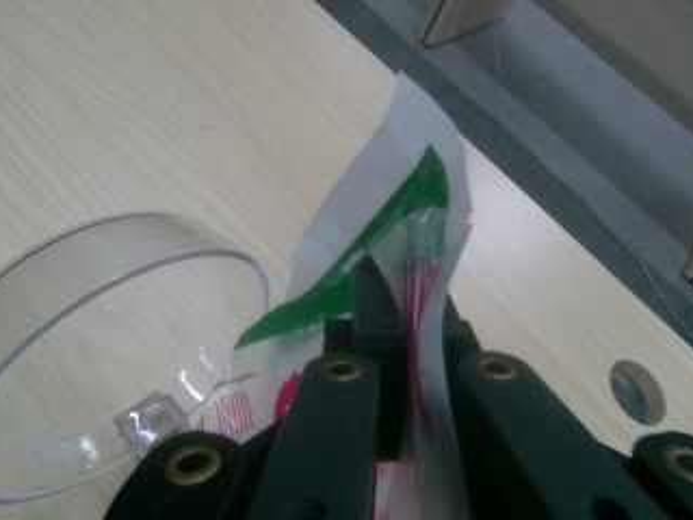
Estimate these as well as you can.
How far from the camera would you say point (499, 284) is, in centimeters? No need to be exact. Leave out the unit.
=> 36
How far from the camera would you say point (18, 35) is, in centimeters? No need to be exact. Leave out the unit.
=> 34
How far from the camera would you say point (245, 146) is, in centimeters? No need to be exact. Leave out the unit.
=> 35
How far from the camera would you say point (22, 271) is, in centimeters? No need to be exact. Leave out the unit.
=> 9
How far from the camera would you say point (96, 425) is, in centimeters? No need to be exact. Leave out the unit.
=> 23
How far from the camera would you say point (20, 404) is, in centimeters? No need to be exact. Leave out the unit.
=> 23
